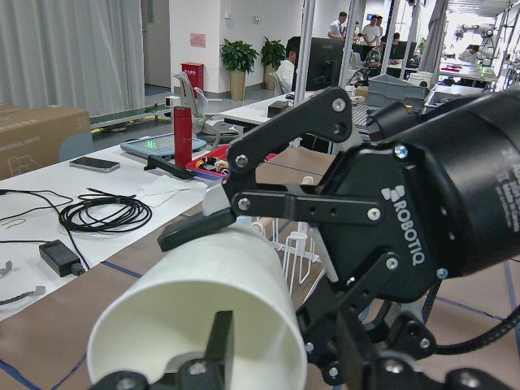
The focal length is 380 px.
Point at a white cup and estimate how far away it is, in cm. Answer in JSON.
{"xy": [228, 270], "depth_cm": 13.9}
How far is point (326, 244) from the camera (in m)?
0.176
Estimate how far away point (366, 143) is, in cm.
17.3
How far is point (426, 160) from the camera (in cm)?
16.1
